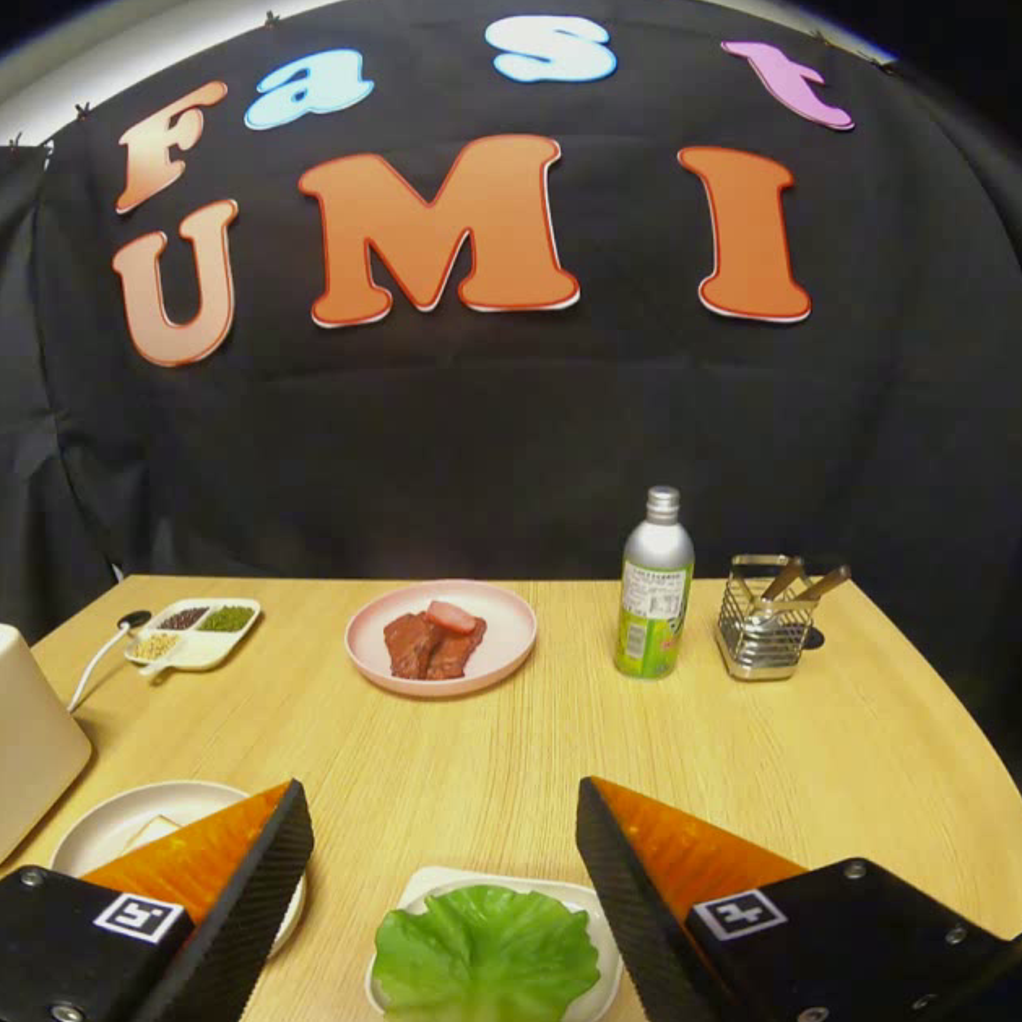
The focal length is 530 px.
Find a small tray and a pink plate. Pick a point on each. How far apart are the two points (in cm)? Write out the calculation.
Small tray: pixel (200, 645), depth ~ 58.4 cm
Pink plate: pixel (489, 601), depth ~ 62.7 cm
Gap in the image plane ~ 35.0 cm
Depth gap = 62.7 - 58.4 = 4.3 cm
Distance = sqrt(gap in the image plane**2 + depth gap**2) = sqrt(35.0**2 + 4.3**2) = 35.3 cm
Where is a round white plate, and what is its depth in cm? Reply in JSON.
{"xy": [186, 800], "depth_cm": 33.4}
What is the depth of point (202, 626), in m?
0.635
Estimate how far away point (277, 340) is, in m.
0.720
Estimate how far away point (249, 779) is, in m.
0.392
